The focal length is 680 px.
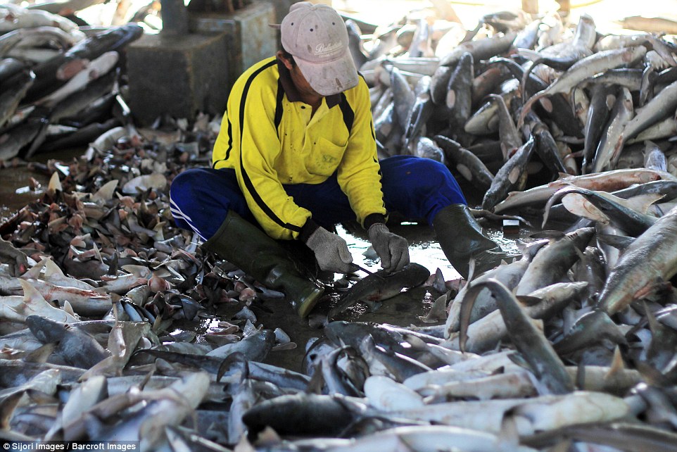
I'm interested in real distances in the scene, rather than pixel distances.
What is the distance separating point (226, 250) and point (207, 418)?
1.39 metres

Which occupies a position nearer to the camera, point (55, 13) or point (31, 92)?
point (31, 92)

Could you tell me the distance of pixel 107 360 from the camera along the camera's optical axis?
2410mm

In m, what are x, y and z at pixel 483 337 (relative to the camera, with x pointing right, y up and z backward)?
(0.51, -0.39, -2.37)

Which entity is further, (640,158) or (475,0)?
(475,0)

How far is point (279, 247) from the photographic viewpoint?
342 cm

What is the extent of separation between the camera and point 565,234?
2871mm

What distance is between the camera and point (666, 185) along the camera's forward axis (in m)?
3.38

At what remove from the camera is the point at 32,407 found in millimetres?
2131

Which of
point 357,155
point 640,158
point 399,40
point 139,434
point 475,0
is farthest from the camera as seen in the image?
point 475,0

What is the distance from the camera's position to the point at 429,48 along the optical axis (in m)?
7.43

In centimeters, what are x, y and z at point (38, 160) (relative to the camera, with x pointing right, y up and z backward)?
(-271, 59, -612)

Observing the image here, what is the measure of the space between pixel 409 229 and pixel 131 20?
7818 mm

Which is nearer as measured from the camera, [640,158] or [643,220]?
[643,220]

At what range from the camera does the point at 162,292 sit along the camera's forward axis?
3.43 m

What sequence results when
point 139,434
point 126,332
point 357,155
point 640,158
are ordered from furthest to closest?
point 640,158 > point 357,155 > point 126,332 > point 139,434

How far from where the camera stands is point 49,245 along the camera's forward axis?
4.05 meters

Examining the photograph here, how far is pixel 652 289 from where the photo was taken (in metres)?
2.49

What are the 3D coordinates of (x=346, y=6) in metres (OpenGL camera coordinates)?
(0.16, 4.24, -13.11)

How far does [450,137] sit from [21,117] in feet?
13.0

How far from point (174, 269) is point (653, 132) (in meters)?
3.40

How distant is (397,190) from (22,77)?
14.3 feet

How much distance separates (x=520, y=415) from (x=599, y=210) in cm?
156
